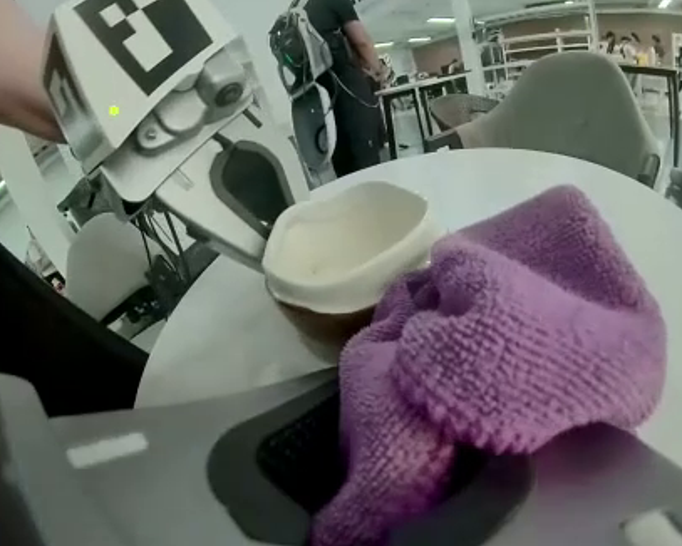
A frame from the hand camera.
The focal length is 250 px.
Tell me how far it is between the point at x=310, y=297 and the point at x=366, y=215. Answer in centimeters. Return JSON.
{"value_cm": 6.2}

distance camera the point at x=248, y=57
Answer in centimeters. Return JSON.
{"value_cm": 225.4}

Which is closer: the point at x=277, y=183, the point at x=310, y=297? Return JSON.
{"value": "point at x=310, y=297"}

Is it the case that the point at x=374, y=280 lies farther from the camera than the point at x=505, y=144? Return JSON.
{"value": false}

